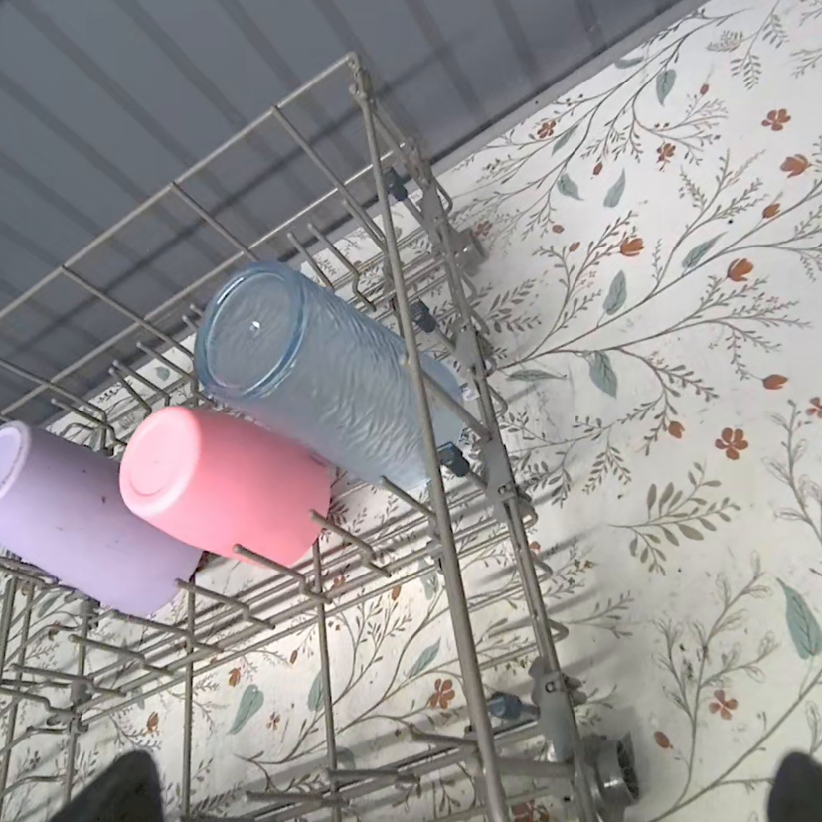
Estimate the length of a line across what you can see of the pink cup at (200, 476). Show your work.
True size ≈ 10.6 cm
Edge pixels: (126, 451), (310, 514)
Size in the image = √((310 − 126)² + (514 − 451)²) = 194 px
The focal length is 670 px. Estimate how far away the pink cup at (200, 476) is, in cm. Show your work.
Distance from the camera = focal length × true size ÷ size in the image = 670 × 10.6 ÷ 194 = 36.6 cm
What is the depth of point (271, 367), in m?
0.296
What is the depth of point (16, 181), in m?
0.556
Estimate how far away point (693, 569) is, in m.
0.345
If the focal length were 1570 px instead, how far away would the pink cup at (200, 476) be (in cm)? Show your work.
Distance from the camera = focal length × true size ÷ size in the image = 1570 × 10.6 ÷ 194 = 85.8 cm
